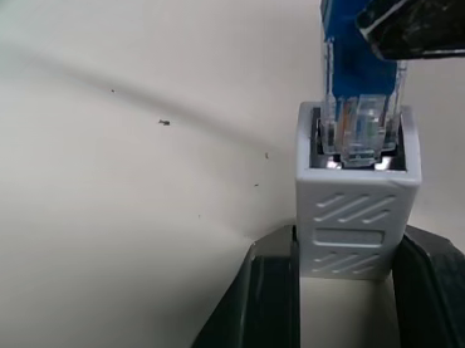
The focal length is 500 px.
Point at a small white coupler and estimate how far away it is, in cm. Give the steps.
Location: (353, 209)
Opposite edges: (295, 189), (416, 193)
Span in the image = sqrt((416 - 295)^2 + (193 - 189)^2) = 121 px
Physical span ≈ 1.9 cm
Depth = focal length * physical span / span in the image = 500 * 1.9 / 121 = 7.9 cm
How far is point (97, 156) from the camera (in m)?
0.122
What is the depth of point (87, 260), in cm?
10.4
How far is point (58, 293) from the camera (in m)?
0.099
